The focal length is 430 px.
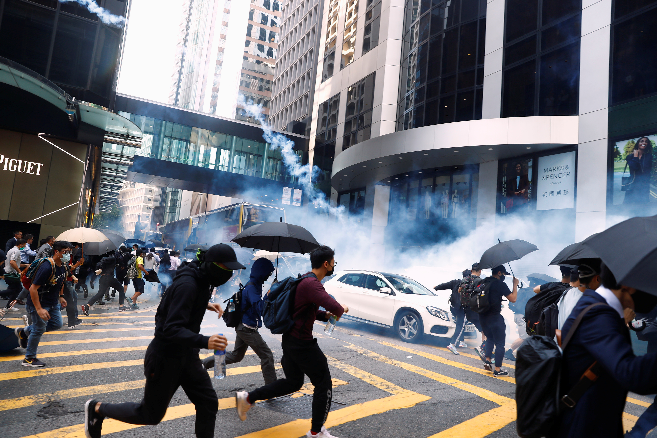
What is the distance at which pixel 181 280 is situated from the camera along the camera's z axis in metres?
3.09

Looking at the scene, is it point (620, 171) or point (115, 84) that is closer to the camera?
point (620, 171)

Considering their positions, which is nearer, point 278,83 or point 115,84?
point 115,84

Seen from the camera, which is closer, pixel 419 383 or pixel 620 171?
pixel 419 383

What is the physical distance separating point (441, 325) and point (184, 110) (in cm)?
2757

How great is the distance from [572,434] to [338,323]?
10.1 metres

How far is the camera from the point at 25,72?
12.7 meters

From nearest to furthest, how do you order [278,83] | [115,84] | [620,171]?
[620,171] < [115,84] < [278,83]

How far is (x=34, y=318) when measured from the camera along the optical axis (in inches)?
226

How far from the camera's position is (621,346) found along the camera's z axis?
1781 millimetres

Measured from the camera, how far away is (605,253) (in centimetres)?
191

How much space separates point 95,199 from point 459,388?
3685cm

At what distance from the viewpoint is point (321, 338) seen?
900 cm

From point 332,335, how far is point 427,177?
13053 mm

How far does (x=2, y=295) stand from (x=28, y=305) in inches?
203

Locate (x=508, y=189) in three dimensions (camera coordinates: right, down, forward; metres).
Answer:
(7.01, -1.16, 16.88)

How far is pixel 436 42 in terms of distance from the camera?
20.1 metres

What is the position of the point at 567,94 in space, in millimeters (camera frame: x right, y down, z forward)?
(8301, -4332, 15008)

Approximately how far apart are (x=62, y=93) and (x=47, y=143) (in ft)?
13.3

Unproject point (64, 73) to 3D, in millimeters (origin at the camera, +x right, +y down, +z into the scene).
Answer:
(-10383, -5724, 17000)

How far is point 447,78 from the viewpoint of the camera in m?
19.3

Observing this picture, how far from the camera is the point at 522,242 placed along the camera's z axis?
25.2 ft

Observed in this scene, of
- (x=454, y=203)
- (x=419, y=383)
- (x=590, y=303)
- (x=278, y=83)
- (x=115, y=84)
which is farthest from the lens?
(x=278, y=83)
